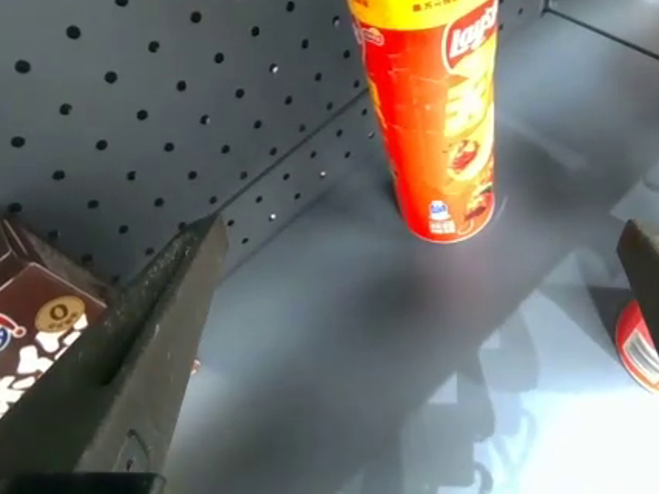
i need the depth for the spot at pixel x=281, y=420
[A] 31 centimeters
[B] 66 centimeters
[C] 14 centimeters
[D] 142 centimeters
[A]
How much further from the camera does the spot at pixel x=312, y=348 appear to be than the spot at pixel x=223, y=30?
[A] 6 centimeters
[B] 3 centimeters
[A]
Which one is more in the foreground, the spot at pixel x=22, y=466 or the spot at pixel x=201, y=25?
[A] the spot at pixel x=22, y=466
[B] the spot at pixel x=201, y=25
[A]
Report the depth value at the spot at pixel x=647, y=303.
[A] 5 centimeters
[B] 22 centimeters
[C] 10 centimeters
[D] 45 centimeters
[C]
Camera distance of the spot at pixel x=446, y=457?
[A] 27 centimeters
[B] 56 centimeters
[A]
Distance of the spot at pixel x=312, y=348 relative to the spot at pixel x=22, y=466?
[A] 18 centimeters
[B] 26 centimeters
[B]
Estimate, in the real 3D scene, the distance from the spot at pixel x=647, y=303 to the spot at pixel x=446, y=457.
[A] 4 centimeters
[B] 20 centimeters
[C] 12 centimeters
[D] 7 centimeters
[B]
